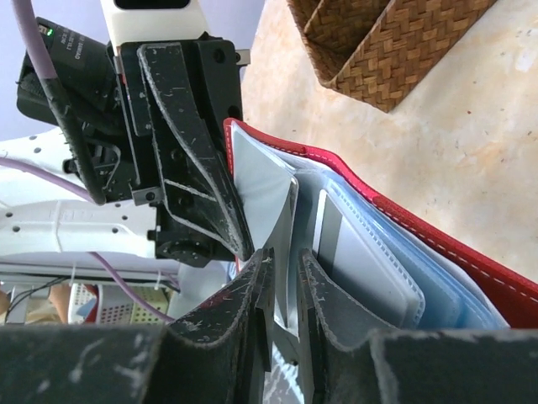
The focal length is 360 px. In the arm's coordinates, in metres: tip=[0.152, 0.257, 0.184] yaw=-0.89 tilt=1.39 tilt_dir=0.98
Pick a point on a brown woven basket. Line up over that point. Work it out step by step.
Brown woven basket: pixel (376, 42)
Where the gripper would land: (290, 255)
Offset right in the image: about -0.025 m, after correcting for the viewing angle (in raw pixels, the point is right of the landing spot)
Offset up in the image: about 0.185 m
Image right, in the arm's axes = (cos(yaw), sin(yaw)) = (cos(-0.89), sin(-0.89)) = (0.629, -0.777)
Image up, in the arm's axes = (-sin(yaw), cos(yaw)) = (0.777, 0.629)
Move = offset right * image right + offset up * image up = -0.025 * (0.629, -0.777) + 0.185 * (0.777, 0.629) = (0.128, 0.136) m
Target = tip + move = (0.152, 0.257) + (0.128, 0.136) = (0.280, 0.393) m
Length of the move = sqrt(0.128^2 + 0.136^2) = 0.187 m
Lined up before the move (within 0.02 m)? 0.187 >= 0.02, so no
